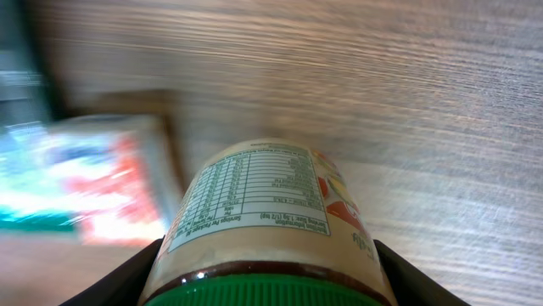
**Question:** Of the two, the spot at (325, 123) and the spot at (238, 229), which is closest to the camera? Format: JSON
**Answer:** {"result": "spot at (238, 229)"}

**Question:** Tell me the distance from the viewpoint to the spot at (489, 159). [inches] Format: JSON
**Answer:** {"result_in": 5.4}

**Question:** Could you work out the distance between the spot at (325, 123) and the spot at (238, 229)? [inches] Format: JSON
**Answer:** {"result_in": 3.4}

